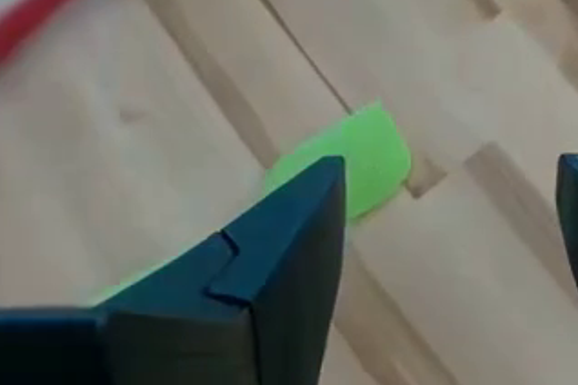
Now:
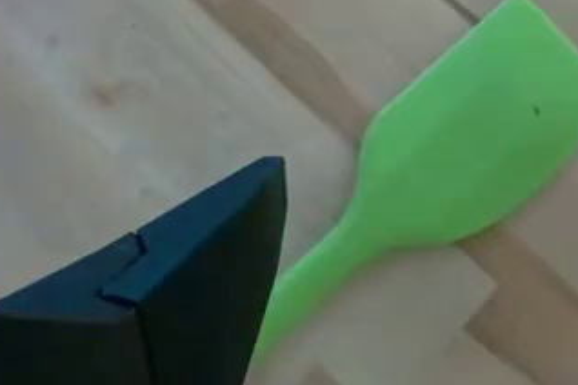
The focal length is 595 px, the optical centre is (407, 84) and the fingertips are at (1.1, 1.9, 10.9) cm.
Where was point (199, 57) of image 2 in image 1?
[189, 104]
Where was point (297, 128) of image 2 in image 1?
[235, 154]
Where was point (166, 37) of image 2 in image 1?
[173, 90]
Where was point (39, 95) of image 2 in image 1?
[88, 112]
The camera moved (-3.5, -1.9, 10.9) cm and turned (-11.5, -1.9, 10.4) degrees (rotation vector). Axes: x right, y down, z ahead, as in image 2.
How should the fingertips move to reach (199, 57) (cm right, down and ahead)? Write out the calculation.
Match in image 1: (189, 104)
Lens distortion: small, but there's too little parallax to triangulate reliably
Estimated depth ≈ 15.5 cm
Right of the camera = (x − centre x) × depth ÷ focal length = (199 − 407) × 15.5 ÷ 595 = -5.4 cm
Down from the camera = (y − centre y) × depth ÷ focal length = (57 − 84) × 15.5 ÷ 595 = -0.7 cm
Offset = (right, down, depth) − fingertips = (-5.4, -0.7, 15.5) − (1.1, 1.9, 10.9) = (-6.5, -2.6, 4.6) cm
If I closed now, would that point be between the fingertips? no
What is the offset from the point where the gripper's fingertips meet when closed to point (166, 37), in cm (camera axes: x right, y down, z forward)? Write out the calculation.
Match in image 1: (173, 90)
Lens distortion: small, but there's too little parallax to triangulate reliably
Estimated depth ≈ 15.6 cm
Right of the camera = (x − centre x) × depth ÷ focal length = (166 − 407) × 15.6 ÷ 595 = -6.3 cm
Down from the camera = (y − centre y) × depth ÷ focal length = (37 − 84) × 15.6 ÷ 595 = -1.2 cm
Offset = (right, down, depth) − fingertips = (-6.3, -1.2, 15.6) − (1.1, 1.9, 10.9) = (-7.4, -3.1, 4.7) cm
If I closed now, would that point be between the fingertips? no
